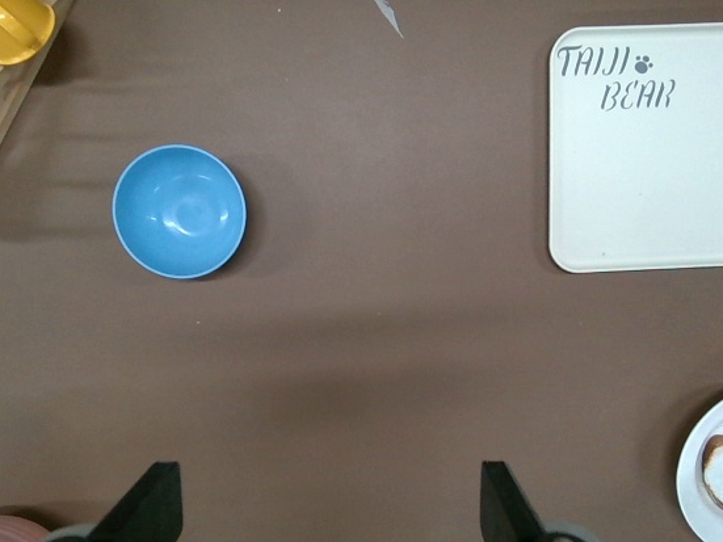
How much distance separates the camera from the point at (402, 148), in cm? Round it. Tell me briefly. The depth is 56 cm.
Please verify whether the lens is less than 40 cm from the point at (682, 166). no
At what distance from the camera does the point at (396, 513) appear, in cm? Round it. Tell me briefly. 61 cm from the camera.
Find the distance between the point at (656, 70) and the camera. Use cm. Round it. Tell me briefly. I'd estimate 55 cm.
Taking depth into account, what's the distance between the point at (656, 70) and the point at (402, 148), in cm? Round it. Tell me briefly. 29 cm
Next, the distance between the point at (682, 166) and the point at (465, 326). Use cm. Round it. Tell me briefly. Looks like 30 cm.
